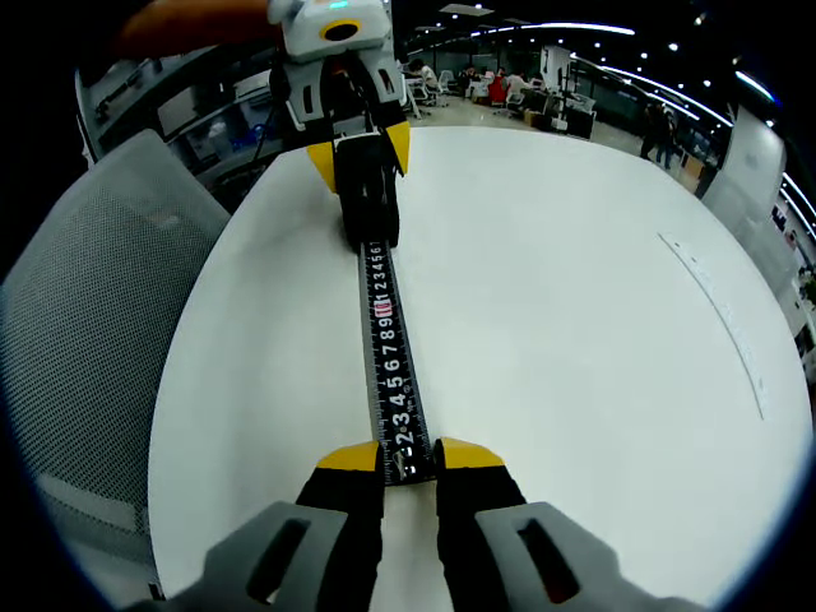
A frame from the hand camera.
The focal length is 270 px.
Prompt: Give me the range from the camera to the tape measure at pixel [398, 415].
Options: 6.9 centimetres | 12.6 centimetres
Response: 12.6 centimetres

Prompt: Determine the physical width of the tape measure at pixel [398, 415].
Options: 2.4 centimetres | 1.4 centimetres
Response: 2.4 centimetres

